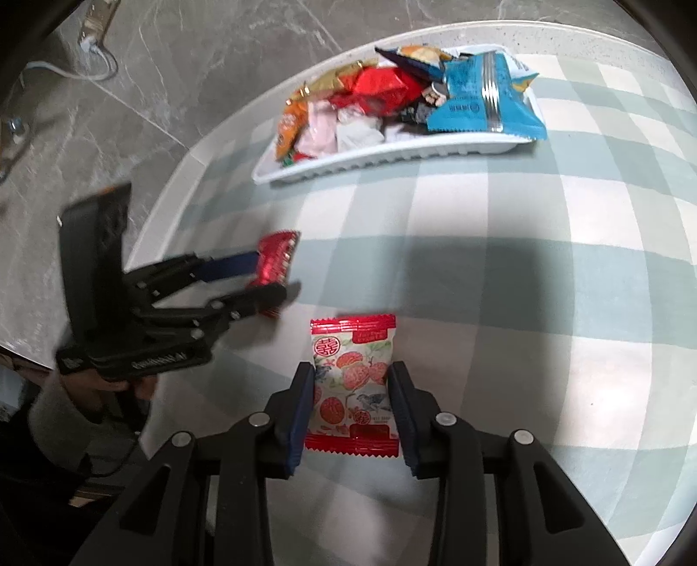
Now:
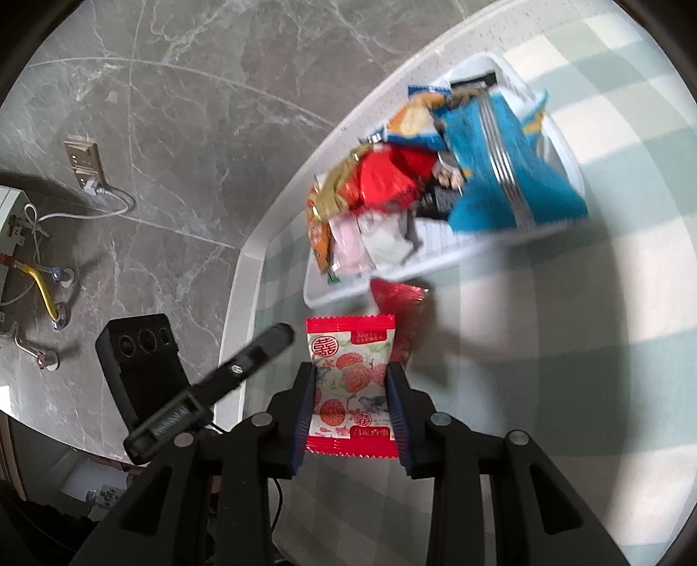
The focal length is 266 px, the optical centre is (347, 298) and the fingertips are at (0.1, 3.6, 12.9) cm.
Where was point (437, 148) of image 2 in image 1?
[433, 78]
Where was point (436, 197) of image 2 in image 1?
[418, 111]
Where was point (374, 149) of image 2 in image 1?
[379, 64]
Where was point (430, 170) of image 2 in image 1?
[420, 92]
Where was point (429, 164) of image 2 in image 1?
[420, 89]
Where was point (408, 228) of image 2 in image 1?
[381, 129]
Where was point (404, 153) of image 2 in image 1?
[403, 73]
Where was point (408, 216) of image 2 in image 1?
[383, 124]
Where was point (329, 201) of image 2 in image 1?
[327, 82]
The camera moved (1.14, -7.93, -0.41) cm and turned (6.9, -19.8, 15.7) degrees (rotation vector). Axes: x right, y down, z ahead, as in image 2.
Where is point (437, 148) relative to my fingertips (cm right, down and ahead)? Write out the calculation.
In image 1: (433, 78)
Lens distortion: too large to triangulate
Depth by eye ≈ 15.2 cm
Right of the camera ≈ 6.1 cm
Down from the camera ≈ -10.2 cm
From the fingertips = (right, down, depth) - fingertips = (6.1, -10.2, 15.2) - (0.1, 3.6, 12.9) = (6.0, -13.8, 2.3) cm
Between the fingers? no
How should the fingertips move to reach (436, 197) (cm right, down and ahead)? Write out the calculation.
In image 1: (418, 111)
Lens distortion: too large to triangulate
Depth by eye ≈ 16.9 cm
Right of the camera ≈ 6.2 cm
Down from the camera ≈ -7.1 cm
From the fingertips = (right, down, depth) - fingertips = (6.2, -7.1, 16.9) - (0.1, 3.6, 12.9) = (6.1, -10.7, 4.0) cm
Between the fingers? no
